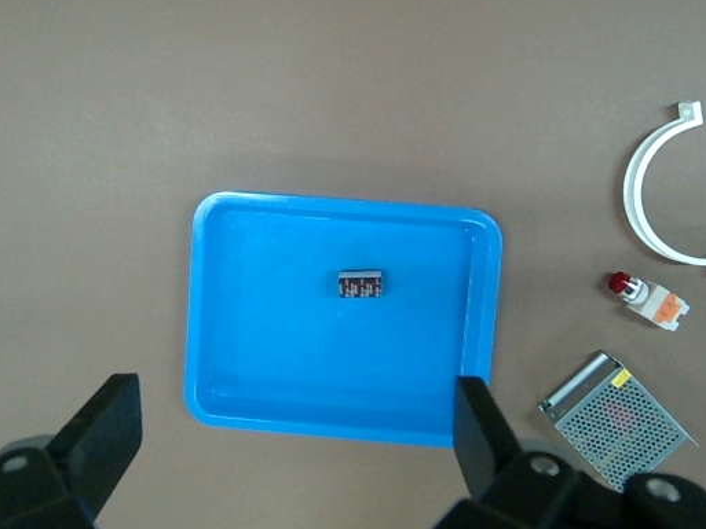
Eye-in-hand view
Tell me the distance from the camera to the blue tray. Round it. Tell me briefly.
The blue tray sits about 0.61 m away.

Looking at the blue tray, how wide is it? Round it. Tell me briefly.
Just about 0.33 m.

